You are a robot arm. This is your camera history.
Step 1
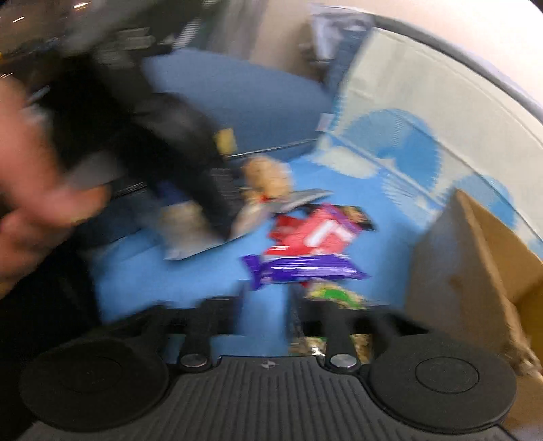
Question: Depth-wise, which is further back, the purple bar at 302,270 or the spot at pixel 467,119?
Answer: The spot at pixel 467,119 sits farther back.

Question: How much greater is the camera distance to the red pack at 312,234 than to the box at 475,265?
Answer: The gap is 134 mm.

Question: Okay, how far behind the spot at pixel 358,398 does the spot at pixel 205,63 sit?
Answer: 203 mm, approximately.

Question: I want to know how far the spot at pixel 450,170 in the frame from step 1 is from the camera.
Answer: It's roughly 510 mm from the lens.

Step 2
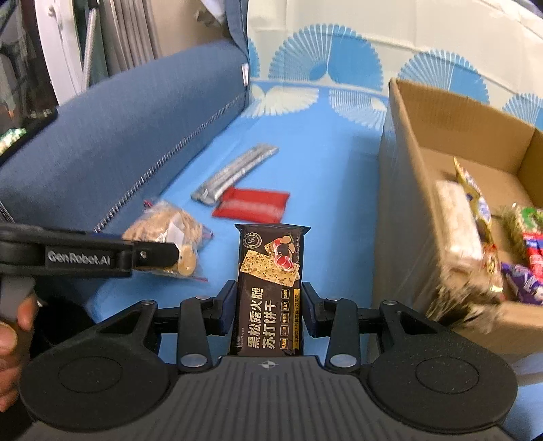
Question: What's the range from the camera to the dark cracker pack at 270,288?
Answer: Looks like 139 mm.

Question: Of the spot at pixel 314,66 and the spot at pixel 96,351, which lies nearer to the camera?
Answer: The spot at pixel 96,351, by the look of it.

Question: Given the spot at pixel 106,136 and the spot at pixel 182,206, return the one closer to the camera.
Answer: The nearer one is the spot at pixel 106,136.

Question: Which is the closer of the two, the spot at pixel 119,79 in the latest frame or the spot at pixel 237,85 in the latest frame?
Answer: The spot at pixel 119,79 in the latest frame is closest.

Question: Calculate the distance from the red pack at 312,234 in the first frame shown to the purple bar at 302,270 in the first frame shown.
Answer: Just about 69 mm.

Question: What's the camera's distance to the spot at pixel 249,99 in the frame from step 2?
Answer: It's 567 mm away.

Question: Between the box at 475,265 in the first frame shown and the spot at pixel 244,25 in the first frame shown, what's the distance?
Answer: I'd say 1006 mm.

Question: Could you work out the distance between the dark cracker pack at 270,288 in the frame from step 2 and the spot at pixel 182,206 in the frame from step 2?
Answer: About 218 mm.

